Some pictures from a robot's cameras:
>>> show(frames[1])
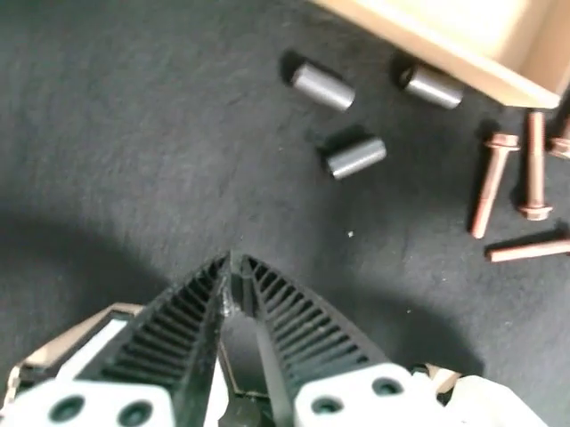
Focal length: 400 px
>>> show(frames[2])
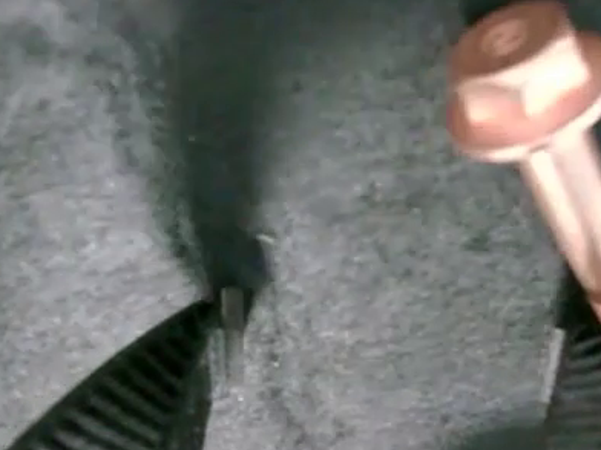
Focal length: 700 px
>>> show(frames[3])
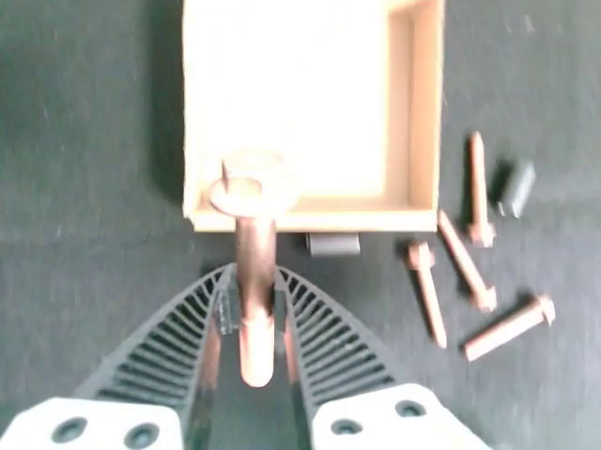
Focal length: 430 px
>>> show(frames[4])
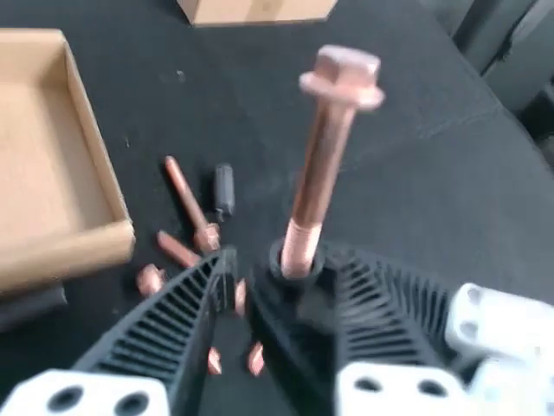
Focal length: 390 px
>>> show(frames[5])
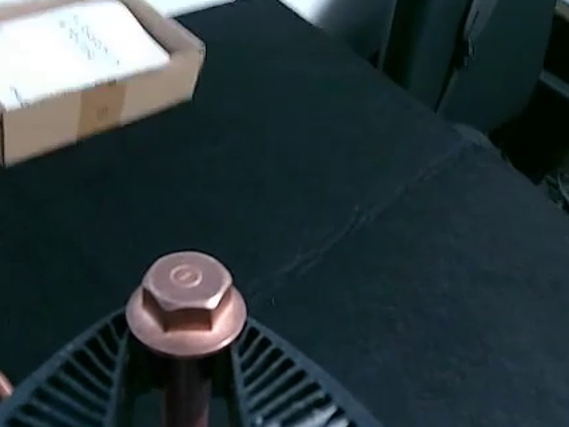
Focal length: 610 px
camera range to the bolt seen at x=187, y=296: 105 millimeters.
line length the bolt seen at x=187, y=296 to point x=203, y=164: 382 millimeters.
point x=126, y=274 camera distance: 383 millimeters.
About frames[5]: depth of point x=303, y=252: 455 millimeters.
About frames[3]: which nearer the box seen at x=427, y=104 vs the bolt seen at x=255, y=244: The bolt.
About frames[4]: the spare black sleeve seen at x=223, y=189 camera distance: 299 millimeters.
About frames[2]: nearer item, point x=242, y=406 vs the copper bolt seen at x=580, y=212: The copper bolt seen at x=580, y=212.
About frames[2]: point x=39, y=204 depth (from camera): 111 millimeters.
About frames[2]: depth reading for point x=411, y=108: 98 millimeters.
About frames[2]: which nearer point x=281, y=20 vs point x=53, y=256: Point x=281, y=20.
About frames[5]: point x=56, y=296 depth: 354 millimeters.
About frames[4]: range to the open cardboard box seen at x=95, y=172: 276 millimeters.
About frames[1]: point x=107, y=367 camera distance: 82 millimeters.
